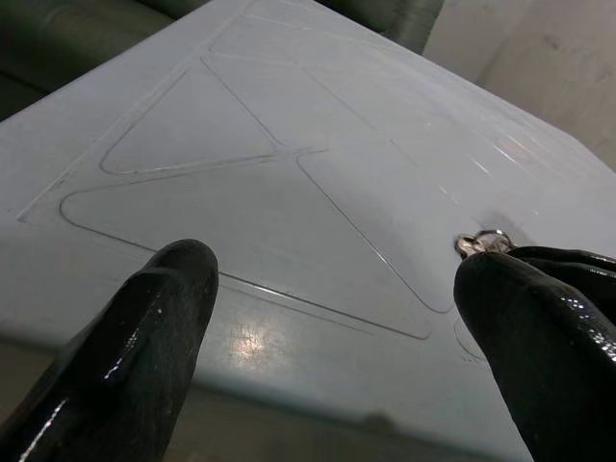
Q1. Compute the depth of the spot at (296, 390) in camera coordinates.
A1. 10.3 cm

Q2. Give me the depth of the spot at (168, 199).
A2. 13.3 cm

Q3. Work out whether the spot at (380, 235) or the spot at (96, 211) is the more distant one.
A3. the spot at (380, 235)

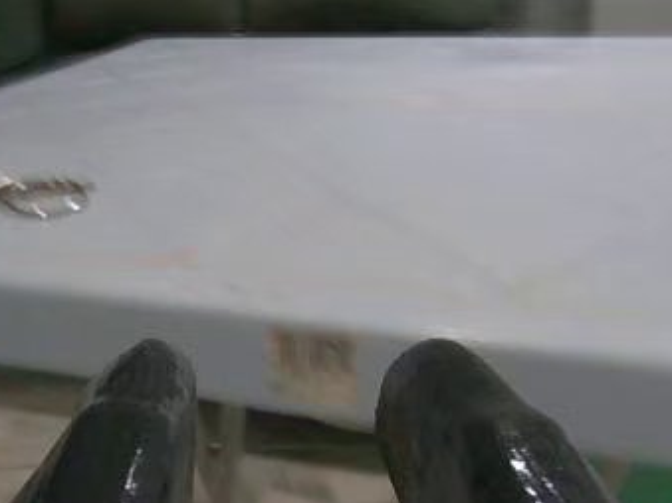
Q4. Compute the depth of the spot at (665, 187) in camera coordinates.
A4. 42.5 cm

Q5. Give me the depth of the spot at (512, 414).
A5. 7.7 cm

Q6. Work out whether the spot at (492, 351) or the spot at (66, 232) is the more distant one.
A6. the spot at (66, 232)

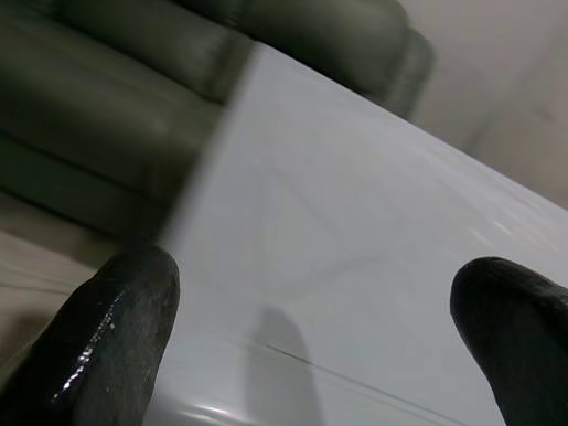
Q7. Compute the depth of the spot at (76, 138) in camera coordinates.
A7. 95.0 cm

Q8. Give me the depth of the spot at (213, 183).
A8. 25.5 cm

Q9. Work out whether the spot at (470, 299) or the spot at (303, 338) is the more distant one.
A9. the spot at (303, 338)

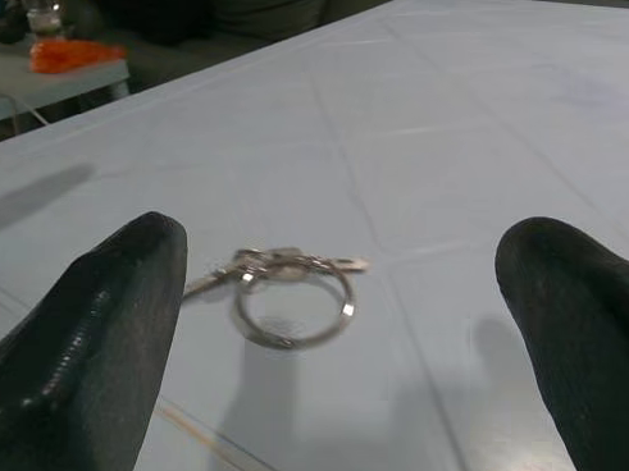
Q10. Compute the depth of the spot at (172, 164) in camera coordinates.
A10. 27.8 cm

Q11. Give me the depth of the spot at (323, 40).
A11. 51.7 cm

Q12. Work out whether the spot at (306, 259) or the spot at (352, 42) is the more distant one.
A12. the spot at (352, 42)

